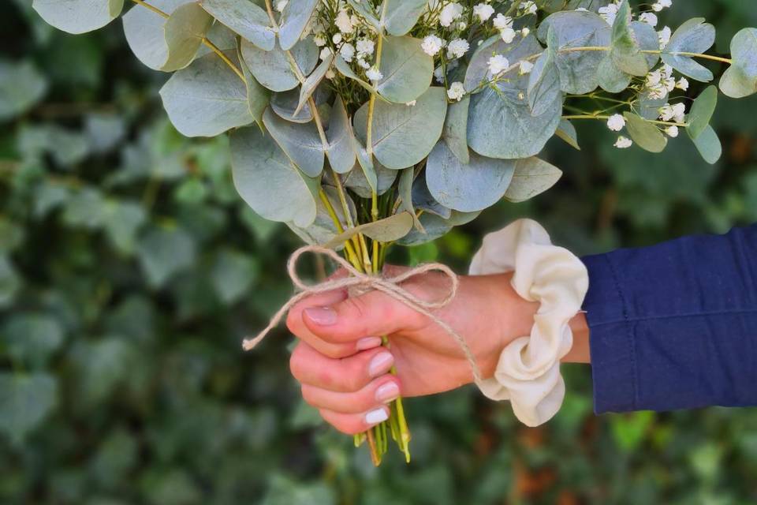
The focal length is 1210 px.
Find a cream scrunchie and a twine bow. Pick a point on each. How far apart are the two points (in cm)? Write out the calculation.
Cream scrunchie: pixel (550, 319), depth ≈ 61.5 cm
Twine bow: pixel (370, 286), depth ≈ 59.4 cm
Difference across the image ≈ 9.3 cm
Depth difference = 61.5 − 59.4 = 2.1 cm
Distance = √(difference across the image² + depth difference²) = √(9.3² + 2.1²) = 9.5 cm
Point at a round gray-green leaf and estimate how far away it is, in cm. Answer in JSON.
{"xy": [270, 179], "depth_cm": 55.9}
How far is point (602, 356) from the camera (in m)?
0.627
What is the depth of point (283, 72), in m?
0.532
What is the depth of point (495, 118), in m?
0.541
